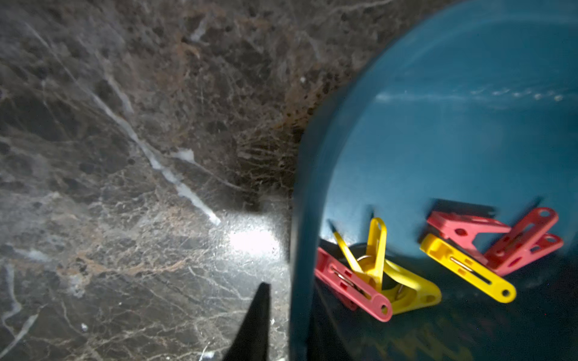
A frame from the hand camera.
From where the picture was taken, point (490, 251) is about 6.0 inches away.
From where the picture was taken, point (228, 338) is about 5.8 inches away.
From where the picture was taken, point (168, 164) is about 4.3 inches away.
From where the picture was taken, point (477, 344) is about 5.1 inches away.
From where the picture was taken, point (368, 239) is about 5.2 inches away.
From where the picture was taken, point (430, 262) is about 5.8 inches away.
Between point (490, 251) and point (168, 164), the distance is 9.1 inches.
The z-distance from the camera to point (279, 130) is 4.4 inches.
